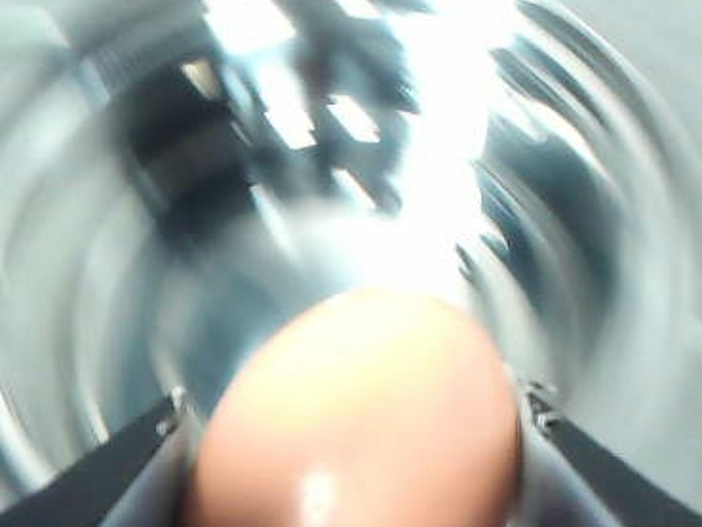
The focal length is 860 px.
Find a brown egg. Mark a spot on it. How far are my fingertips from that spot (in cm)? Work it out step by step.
Where the fingertips would meet: at (349, 412), depth ≈ 13.4 cm
Brown egg: at (349, 501), depth ≈ 9.9 cm
Forward = object depth - fingertip depth = 9.9 - 13.4 = -3.5 cm
Right of the fingertips ≈ 0.0 cm
Down from the fingertips ≈ 0.4 cm
Distance = sqrt(forward^2 + right^2 + down^2) = sqrt((-3.5)^2 + 0.0^2 + 0.4^2) = 3.5 cm
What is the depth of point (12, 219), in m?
0.269
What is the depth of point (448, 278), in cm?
34.6
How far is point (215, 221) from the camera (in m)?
0.335
